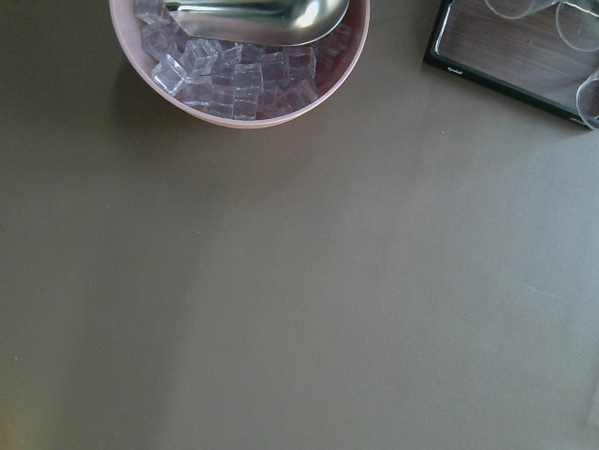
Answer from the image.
The camera sees the spot at pixel x=346, y=163 at a depth of 0.428 m.
Between the spot at pixel x=269, y=17 and the spot at pixel x=227, y=404, the distance is 0.335 m.
The distance separating the spot at pixel x=88, y=276 and the spot at pixel x=51, y=184 is roughly 0.090 m.
